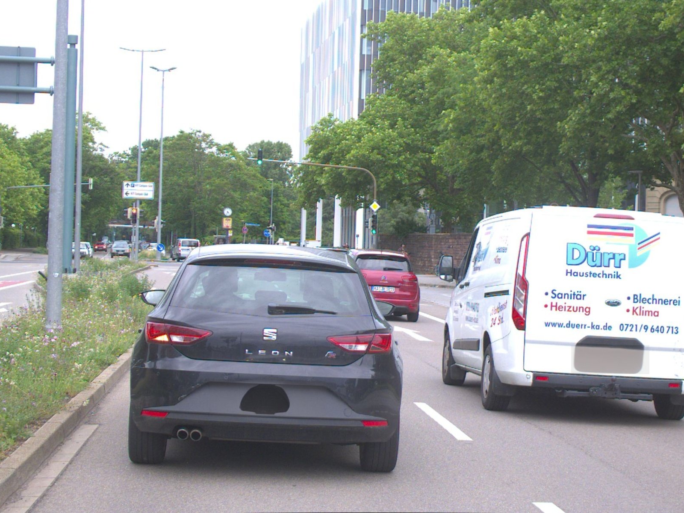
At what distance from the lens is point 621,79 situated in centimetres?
4583

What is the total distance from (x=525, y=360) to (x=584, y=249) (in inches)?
43.6

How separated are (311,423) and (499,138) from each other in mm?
48116

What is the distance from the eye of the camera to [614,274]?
12.8 metres

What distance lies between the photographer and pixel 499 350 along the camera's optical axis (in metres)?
14.1

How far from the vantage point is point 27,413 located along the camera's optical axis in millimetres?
10469

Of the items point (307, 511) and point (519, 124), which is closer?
point (307, 511)

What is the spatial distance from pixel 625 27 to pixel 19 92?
62.4ft

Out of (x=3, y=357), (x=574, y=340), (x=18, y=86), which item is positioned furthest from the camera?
(x=18, y=86)

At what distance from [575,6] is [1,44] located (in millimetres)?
18978

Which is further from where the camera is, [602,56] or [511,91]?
[511,91]

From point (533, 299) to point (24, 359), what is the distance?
4839mm

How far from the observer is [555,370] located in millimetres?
12840

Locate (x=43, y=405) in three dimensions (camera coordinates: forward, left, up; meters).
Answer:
(11.09, 2.25, -1.12)

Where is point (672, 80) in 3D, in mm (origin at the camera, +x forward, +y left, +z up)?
(49701, -11232, 5963)

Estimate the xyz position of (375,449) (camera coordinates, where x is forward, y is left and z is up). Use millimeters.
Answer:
(8436, -196, -1104)

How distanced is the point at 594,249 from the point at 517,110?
41754mm

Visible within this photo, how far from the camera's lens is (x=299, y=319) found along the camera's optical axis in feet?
27.5

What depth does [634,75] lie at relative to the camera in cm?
4598

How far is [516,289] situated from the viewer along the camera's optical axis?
13.5 m

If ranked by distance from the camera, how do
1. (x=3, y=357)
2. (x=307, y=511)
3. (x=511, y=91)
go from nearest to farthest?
(x=307, y=511), (x=3, y=357), (x=511, y=91)

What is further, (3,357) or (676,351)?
(3,357)

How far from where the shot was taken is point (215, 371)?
8287 millimetres
